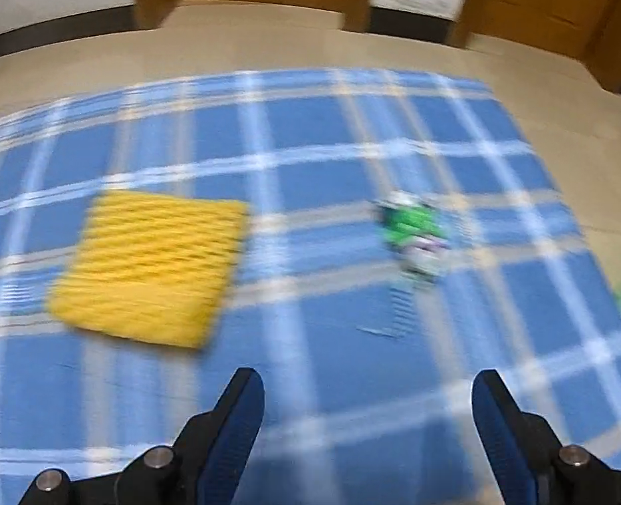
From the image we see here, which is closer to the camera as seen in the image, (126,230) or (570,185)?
(126,230)

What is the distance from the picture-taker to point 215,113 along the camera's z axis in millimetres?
260

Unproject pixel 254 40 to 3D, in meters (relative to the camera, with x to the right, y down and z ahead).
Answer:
(-0.241, -0.814, 1.425)

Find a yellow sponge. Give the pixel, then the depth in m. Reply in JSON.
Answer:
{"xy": [149, 267], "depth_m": 0.172}

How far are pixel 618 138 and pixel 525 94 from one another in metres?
0.46

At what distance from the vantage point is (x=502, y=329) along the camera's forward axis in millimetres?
178

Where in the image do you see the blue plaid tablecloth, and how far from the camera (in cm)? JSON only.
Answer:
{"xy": [325, 496], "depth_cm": 13.5}

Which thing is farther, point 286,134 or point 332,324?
point 286,134

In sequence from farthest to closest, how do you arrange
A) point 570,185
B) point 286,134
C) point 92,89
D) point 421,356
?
point 92,89
point 570,185
point 286,134
point 421,356

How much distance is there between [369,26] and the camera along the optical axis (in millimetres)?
1493

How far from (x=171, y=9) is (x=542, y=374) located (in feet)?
6.65

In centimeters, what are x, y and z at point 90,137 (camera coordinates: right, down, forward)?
(-15.4, -7.9, 24.5)

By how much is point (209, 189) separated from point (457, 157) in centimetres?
15.4

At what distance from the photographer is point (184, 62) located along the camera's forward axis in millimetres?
1319

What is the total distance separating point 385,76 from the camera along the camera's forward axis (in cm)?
29.9

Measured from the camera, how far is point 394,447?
0.15 meters

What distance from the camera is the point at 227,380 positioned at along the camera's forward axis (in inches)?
6.33

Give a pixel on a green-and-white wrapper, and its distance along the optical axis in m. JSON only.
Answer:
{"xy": [415, 236], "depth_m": 0.187}

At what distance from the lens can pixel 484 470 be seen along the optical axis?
0.14 meters

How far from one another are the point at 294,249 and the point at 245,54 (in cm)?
138.3
